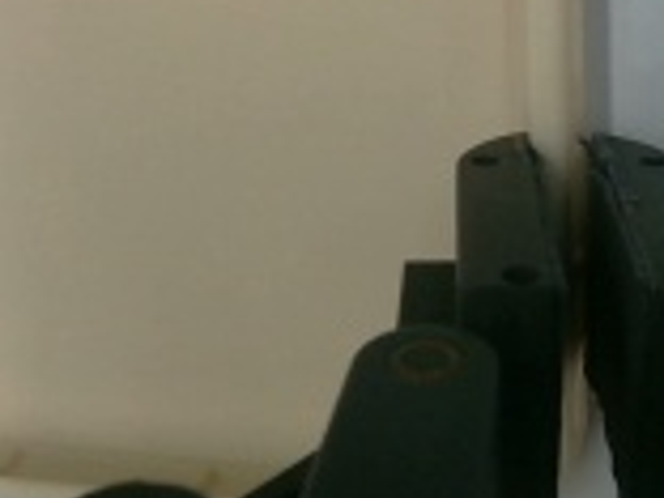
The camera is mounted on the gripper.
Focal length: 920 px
The offset in depth of the case at 70,193 relative to point 615,53 is 3.6 cm.
Going straight from the case at 70,193 to point 270,470 covers 4.8 cm.
The distance separating point 104,312 and point 406,44 is roughly 5.7 cm.
